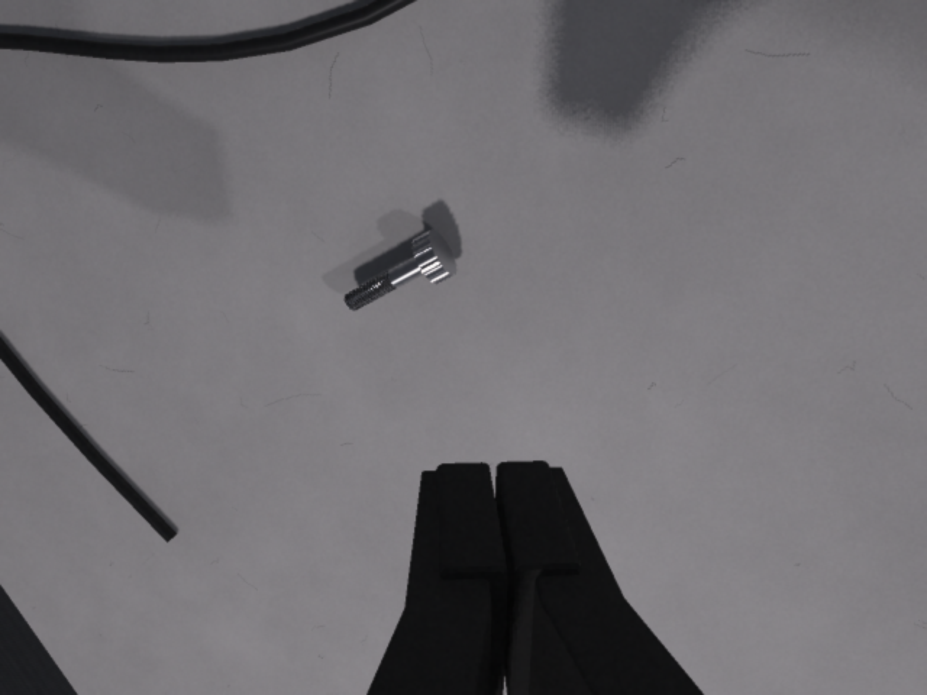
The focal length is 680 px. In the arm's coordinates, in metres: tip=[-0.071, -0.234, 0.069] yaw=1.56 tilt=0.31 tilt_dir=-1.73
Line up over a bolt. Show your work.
Bolt: pixel (425, 261)
Going straight down, the gripper lands at: (560, 341)
Error right in the image ≈ -0.036 m
Error up in the image ≈ 0.026 m
Image right, in the arm's axes = (cos(yaw), sin(yaw)) = (cos(1.56), sin(1.56)) = (0.011, 1.000)
Image up, in the arm's axes = (-sin(yaw), cos(yaw)) = (-1.000, 0.011)
Move = error right · image right + error up · image up = -0.036 · (0.011, 1.000) + 0.026 · (-1.000, 0.011) = (-0.026, -0.036) m
Goal = tip + move = (-0.071, -0.234) + (-0.026, -0.036) = (-0.097, -0.270) m
Distance to move = √((-0.026)² + (-0.036)²) = 0.044 m
Lined up before moving (within 0.02 m)? 0.044 ≥ 0.02, so no
